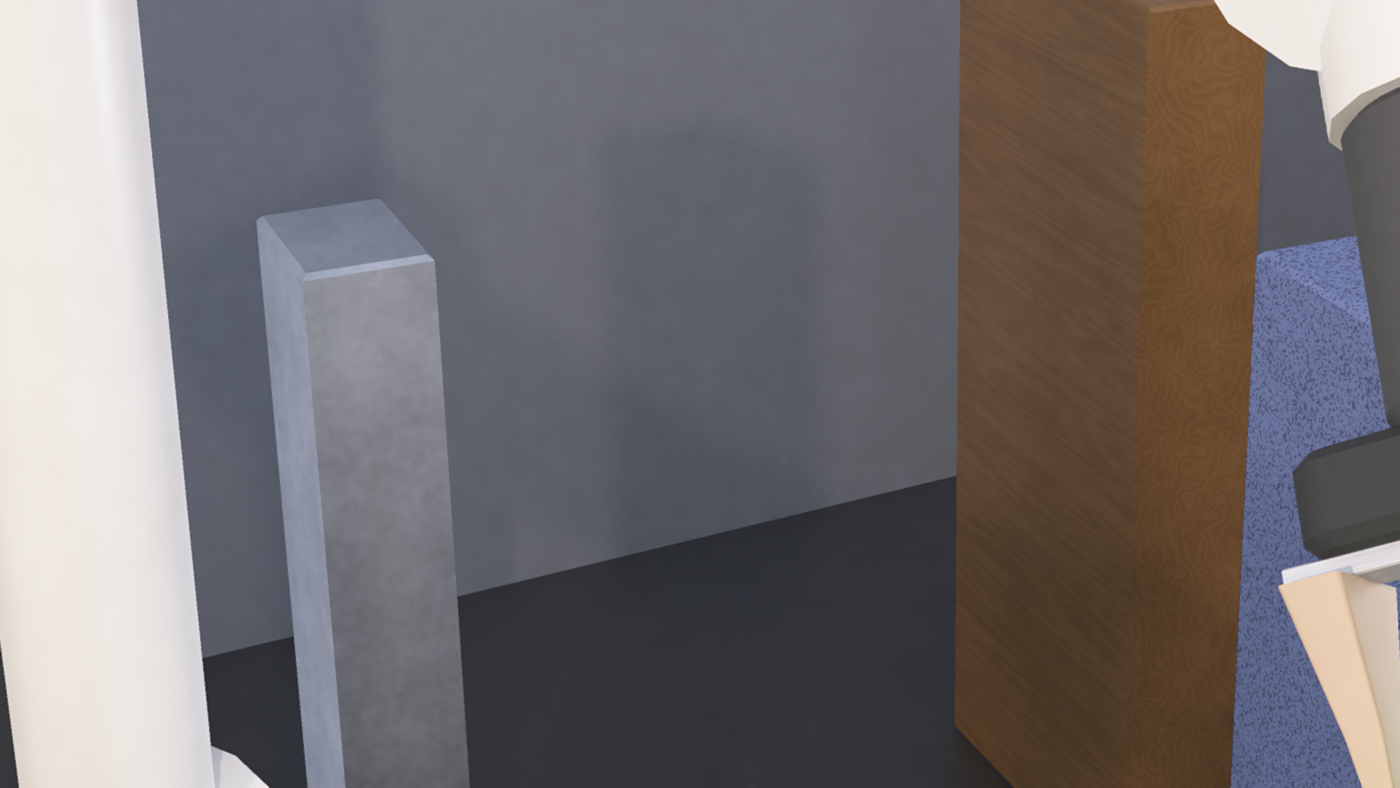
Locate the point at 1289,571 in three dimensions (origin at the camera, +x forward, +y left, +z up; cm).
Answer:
(75.5, -14.8, -4.4)

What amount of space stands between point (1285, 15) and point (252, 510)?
2.90 m

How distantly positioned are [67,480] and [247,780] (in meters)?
0.16

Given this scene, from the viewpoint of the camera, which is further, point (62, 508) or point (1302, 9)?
point (62, 508)

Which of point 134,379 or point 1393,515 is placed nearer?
point 1393,515

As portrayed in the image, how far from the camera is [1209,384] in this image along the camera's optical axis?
287.3 cm

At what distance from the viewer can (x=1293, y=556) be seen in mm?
2048

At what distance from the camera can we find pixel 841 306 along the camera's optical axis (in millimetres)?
3846

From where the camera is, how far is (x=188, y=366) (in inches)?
136.47

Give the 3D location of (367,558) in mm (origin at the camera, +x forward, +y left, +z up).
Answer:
(2117, 234, -116)

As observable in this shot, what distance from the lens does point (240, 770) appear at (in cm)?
109.6

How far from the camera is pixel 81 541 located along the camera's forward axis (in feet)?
3.26

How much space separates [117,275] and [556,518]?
2804 millimetres

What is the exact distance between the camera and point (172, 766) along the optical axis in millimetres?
1039

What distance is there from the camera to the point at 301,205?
3460 mm

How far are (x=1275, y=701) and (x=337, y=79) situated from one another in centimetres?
165.3

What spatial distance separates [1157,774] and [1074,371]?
1.375ft

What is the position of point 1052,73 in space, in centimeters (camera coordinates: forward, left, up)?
(289.9, -33.9, 30.8)

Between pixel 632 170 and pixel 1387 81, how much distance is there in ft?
9.59

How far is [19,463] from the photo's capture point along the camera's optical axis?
984 mm
